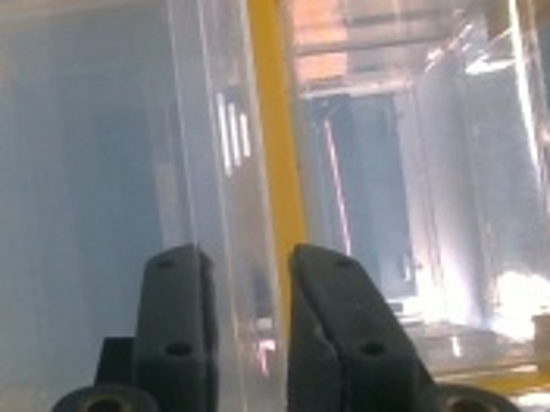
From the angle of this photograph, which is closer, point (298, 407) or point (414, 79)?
point (298, 407)

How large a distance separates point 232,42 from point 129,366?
4.5 cm

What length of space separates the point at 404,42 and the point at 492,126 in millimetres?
35

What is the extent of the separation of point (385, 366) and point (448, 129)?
0.455ft

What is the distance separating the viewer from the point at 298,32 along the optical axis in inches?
7.73

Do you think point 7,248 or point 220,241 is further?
point 7,248

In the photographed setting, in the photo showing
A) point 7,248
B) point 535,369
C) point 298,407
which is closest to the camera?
point 298,407

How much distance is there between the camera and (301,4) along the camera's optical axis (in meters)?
0.196

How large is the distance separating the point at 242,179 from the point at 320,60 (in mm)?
116

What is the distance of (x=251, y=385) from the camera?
0.087 meters

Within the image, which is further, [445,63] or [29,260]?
[445,63]

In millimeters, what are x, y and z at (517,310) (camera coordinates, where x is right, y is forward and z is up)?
(67, 199, -30)

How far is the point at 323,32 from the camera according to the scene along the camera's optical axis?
19.8 centimetres

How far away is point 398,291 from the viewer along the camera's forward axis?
0.196 metres

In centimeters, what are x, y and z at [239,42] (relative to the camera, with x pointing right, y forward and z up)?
(-0.5, 9.1, 2.1)

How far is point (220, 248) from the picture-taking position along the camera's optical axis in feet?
0.291

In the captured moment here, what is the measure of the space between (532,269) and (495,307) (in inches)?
0.57

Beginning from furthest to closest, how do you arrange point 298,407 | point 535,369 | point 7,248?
1. point 535,369
2. point 7,248
3. point 298,407

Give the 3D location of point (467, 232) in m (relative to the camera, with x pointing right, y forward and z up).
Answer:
(0.054, 0.201, -0.008)

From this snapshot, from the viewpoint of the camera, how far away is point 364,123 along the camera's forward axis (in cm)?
19.8

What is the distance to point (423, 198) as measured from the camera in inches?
7.86

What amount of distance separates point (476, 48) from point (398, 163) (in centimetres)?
4.0

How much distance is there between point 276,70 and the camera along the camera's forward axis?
0.186 metres
